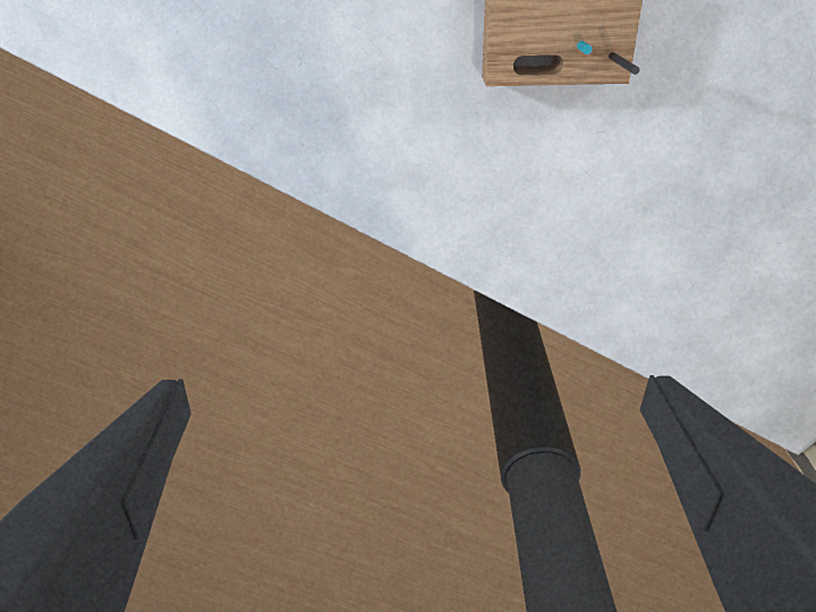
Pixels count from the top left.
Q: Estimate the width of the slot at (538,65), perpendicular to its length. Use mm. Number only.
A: 13
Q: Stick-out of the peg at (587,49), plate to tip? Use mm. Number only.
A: 19
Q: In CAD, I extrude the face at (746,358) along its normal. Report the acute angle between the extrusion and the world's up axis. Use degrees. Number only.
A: 0
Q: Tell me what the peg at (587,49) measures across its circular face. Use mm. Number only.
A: 6
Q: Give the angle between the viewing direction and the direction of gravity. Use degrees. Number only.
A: 32
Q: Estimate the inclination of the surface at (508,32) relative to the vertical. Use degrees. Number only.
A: 90
